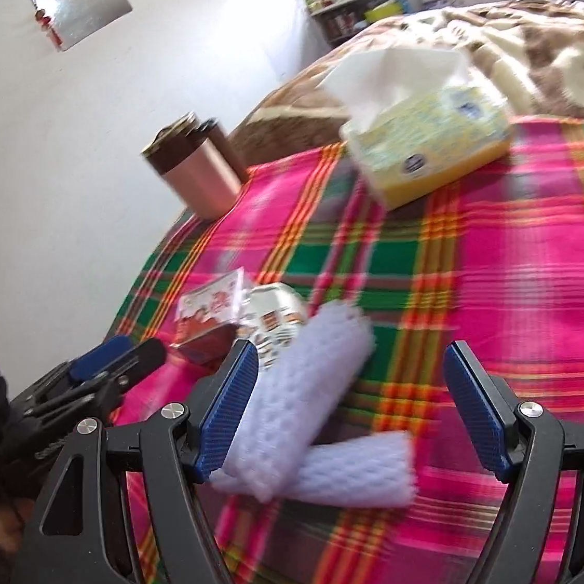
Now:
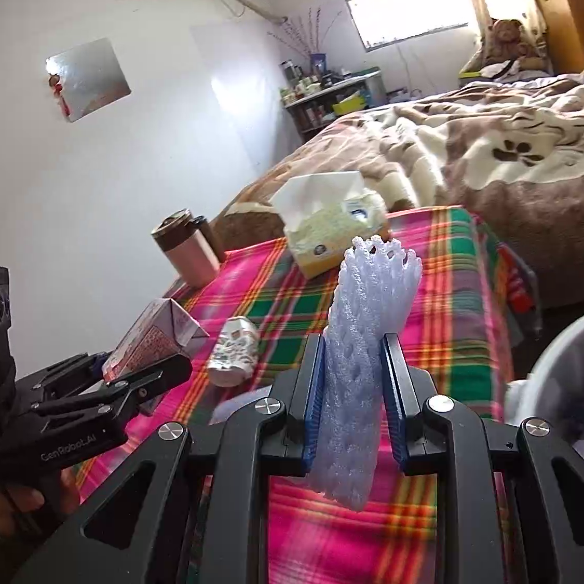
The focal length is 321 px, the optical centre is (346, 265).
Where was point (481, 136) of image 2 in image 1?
[569, 46]
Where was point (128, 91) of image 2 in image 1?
[129, 9]
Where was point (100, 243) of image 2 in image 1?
[105, 174]
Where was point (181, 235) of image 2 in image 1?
[182, 149]
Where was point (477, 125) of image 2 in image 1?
[561, 34]
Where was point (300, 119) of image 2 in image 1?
[329, 27]
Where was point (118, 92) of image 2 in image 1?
[117, 11]
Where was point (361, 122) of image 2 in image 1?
[404, 25]
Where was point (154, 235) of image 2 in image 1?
[145, 154]
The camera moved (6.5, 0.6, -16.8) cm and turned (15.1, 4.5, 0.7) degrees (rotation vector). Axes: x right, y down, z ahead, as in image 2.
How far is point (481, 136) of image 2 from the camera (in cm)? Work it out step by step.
Match in image 1: (569, 46)
Lens distortion: too large to triangulate
Depth ≈ 70.7 cm
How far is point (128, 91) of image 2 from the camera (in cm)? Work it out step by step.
Match in image 1: (129, 9)
Lens distortion: too large to triangulate
Depth ≈ 114.0 cm
